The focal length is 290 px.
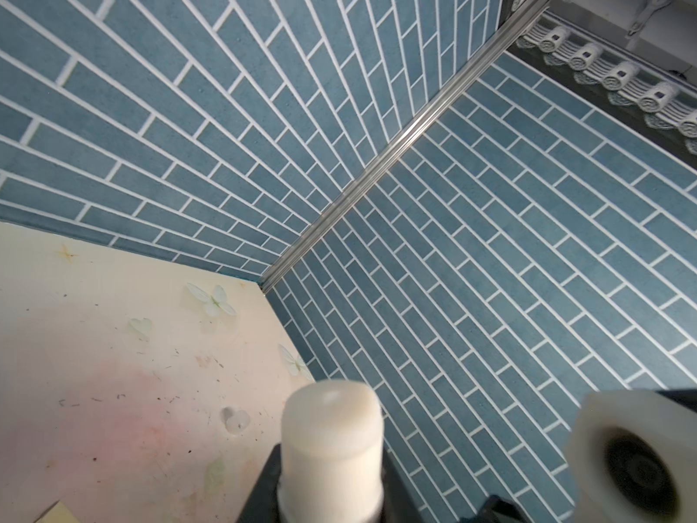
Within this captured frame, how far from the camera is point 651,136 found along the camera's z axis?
2.110 feet

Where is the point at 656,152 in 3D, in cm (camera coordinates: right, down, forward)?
(58.9, -19.4, 63.4)

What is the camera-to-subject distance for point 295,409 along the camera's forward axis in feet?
0.21

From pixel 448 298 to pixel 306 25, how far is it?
0.56 metres

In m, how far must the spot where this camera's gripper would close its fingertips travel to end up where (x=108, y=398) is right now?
0.35

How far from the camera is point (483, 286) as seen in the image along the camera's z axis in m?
0.68

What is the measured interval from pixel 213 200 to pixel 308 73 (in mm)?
270

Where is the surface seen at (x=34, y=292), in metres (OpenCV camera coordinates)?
(-0.368, 0.032, 0.313)

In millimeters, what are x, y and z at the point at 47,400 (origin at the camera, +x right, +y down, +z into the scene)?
(-295, 125, 254)

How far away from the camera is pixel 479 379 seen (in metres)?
0.65

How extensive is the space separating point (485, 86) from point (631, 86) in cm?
26.7

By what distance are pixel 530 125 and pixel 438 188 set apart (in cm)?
22.4

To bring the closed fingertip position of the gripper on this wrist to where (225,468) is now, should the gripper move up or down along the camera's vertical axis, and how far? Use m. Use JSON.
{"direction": "down", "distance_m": 0.194}

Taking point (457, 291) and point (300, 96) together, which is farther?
point (457, 291)

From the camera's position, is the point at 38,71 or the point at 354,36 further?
the point at 354,36

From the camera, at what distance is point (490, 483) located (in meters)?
0.60

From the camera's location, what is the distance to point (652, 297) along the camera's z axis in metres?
0.59

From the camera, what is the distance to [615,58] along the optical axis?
2.269 ft

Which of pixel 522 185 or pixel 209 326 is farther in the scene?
pixel 522 185

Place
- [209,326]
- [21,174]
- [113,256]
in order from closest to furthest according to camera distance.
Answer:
[21,174] < [113,256] < [209,326]

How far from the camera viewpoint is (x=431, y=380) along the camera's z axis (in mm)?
676

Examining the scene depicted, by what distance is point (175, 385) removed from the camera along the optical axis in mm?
378

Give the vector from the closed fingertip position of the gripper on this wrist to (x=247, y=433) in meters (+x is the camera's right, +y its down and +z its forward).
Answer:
(-0.149, 0.190, 0.335)

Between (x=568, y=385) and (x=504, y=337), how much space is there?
0.13 m

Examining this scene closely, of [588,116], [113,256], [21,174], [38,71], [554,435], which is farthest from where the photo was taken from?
[588,116]

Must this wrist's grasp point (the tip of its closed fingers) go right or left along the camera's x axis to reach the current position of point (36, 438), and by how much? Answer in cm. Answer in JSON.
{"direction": "left", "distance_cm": 27.1}

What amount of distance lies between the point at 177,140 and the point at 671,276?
0.89 metres
